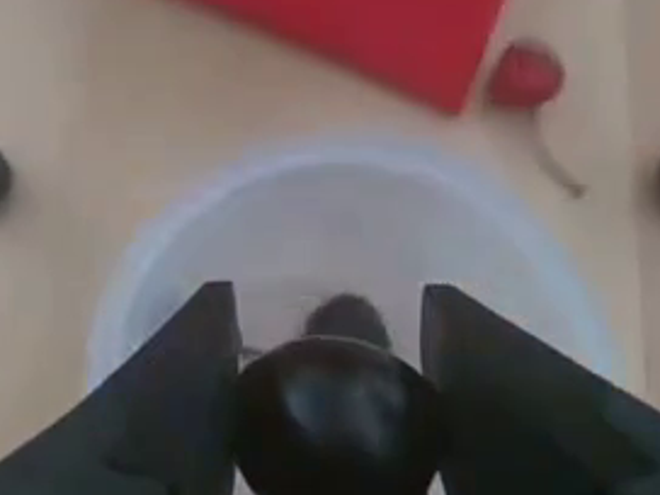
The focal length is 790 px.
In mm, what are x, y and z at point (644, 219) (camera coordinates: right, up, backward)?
(106, 10, -281)

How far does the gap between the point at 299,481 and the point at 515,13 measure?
0.241 m

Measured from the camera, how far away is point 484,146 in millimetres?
275

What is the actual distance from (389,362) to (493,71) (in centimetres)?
20.0

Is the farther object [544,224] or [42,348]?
[544,224]

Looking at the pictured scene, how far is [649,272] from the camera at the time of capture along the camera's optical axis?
0.277 m

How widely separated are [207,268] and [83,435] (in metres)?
0.117

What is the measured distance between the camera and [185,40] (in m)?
0.262

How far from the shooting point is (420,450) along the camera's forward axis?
9.1 cm

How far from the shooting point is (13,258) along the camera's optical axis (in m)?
0.234

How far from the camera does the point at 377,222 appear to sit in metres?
0.194

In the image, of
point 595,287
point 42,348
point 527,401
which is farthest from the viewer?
point 595,287

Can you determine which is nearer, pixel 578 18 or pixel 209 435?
pixel 209 435

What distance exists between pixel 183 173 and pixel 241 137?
2.3 centimetres

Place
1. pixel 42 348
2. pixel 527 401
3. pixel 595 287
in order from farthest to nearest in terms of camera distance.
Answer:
pixel 595 287, pixel 42 348, pixel 527 401

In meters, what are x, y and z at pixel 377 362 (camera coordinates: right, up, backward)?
(0.005, -0.013, -0.092)

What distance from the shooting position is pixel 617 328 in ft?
0.885

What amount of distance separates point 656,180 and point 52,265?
205mm

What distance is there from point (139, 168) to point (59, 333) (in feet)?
0.189

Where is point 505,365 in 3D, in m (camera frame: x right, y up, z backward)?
(0.018, -0.012, -0.084)

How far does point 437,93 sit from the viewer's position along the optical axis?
0.270m

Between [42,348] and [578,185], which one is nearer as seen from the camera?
[42,348]

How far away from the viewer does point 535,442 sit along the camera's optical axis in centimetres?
7.0
